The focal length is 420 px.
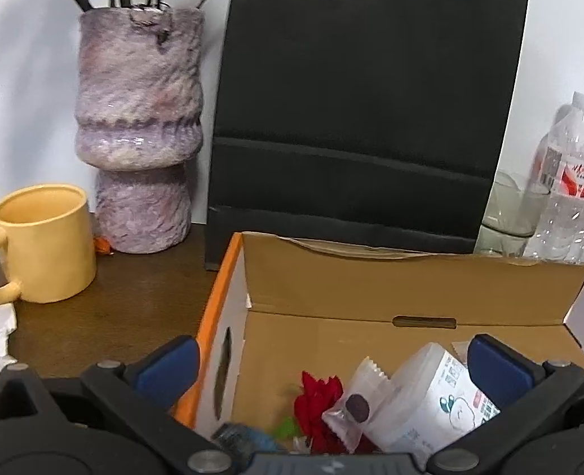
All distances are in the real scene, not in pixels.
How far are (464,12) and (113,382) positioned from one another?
1.167 feet

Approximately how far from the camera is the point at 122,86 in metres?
0.330

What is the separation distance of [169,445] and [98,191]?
0.393 meters

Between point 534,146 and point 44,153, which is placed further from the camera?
point 44,153

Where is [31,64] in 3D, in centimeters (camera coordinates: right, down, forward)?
(-35.2, -22.4, 44.6)

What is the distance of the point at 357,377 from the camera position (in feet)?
0.679

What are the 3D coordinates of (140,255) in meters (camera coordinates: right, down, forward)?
(-0.158, 0.019, 0.418)

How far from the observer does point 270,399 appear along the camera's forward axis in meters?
0.265

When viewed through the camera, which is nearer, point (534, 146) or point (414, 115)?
point (414, 115)

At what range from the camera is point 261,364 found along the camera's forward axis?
295 millimetres

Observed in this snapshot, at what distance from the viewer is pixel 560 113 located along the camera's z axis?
0.427 metres

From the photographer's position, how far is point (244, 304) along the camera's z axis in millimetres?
330

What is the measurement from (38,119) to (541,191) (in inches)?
25.48

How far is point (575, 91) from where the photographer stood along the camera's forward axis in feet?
1.271

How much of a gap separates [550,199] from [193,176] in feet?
1.368

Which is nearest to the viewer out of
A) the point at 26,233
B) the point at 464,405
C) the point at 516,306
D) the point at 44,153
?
the point at 464,405

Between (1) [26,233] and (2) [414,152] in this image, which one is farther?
(2) [414,152]

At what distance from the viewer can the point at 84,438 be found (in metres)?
0.061

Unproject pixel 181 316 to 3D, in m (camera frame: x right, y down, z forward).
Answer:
(-0.093, 0.065, 0.340)

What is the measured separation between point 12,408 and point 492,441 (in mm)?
100

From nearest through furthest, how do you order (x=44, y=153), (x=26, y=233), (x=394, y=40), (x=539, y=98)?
(x=26, y=233)
(x=394, y=40)
(x=539, y=98)
(x=44, y=153)

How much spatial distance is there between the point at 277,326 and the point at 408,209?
159mm

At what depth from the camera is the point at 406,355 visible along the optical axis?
1.031 ft
